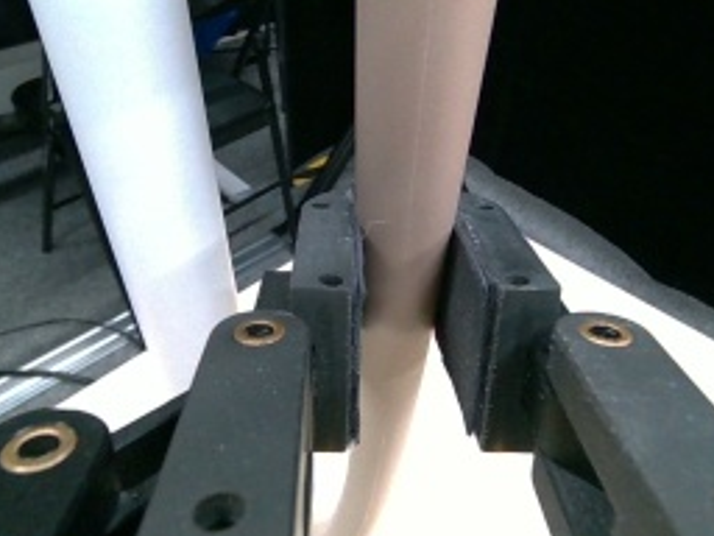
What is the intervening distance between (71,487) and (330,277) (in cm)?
4.1

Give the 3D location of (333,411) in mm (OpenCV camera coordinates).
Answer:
(-3, 20, 86)

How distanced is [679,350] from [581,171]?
3.226 ft

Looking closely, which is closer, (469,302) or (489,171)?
(469,302)

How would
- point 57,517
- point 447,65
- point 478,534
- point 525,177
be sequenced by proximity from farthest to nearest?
point 525,177, point 478,534, point 447,65, point 57,517

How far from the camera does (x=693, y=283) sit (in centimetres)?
136.5

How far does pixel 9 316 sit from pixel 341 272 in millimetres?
1460

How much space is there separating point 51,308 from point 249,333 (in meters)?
1.440

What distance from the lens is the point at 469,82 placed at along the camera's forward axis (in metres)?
0.078

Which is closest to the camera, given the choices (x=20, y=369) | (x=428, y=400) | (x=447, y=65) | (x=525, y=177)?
(x=447, y=65)

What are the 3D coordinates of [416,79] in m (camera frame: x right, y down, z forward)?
(0.008, -0.024, 0.076)

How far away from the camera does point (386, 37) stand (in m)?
0.074

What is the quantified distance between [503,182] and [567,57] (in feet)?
1.462

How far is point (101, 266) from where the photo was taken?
145.5 centimetres

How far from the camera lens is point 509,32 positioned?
52.20 inches

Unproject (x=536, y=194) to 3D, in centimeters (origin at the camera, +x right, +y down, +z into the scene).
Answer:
(45.6, -18.9, 152.9)

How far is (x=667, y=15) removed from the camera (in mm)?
1088

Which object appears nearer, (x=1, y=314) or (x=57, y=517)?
(x=57, y=517)

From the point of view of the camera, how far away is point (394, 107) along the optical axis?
0.261ft

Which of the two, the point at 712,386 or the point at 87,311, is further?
the point at 87,311

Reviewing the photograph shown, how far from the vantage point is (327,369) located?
84mm

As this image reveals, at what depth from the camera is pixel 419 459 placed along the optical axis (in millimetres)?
414

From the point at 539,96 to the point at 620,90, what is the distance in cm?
18.6
